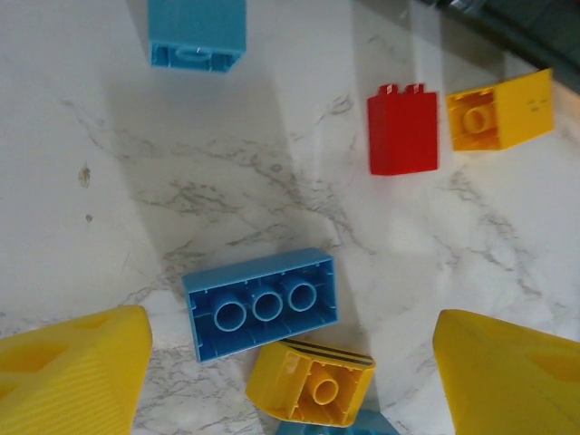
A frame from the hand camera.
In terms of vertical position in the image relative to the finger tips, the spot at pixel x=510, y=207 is further up.
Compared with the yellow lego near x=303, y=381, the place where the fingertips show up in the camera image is higher.
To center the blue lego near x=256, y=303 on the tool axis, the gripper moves 16 millimetres to the left and 36 millimetres down.
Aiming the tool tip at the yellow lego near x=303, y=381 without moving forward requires 5 millimetres to the right and 70 millimetres down.
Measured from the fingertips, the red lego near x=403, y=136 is 113 millimetres away.
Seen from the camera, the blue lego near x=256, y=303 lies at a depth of 154 millimetres.
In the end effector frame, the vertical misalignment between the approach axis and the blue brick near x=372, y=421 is 121 millimetres down.
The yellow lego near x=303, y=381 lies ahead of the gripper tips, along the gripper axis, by 33 millimetres.
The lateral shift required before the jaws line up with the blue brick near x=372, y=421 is 44 millimetres to the right.
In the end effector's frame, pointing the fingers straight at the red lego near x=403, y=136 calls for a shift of 52 millimetres to the right and 23 millimetres up.
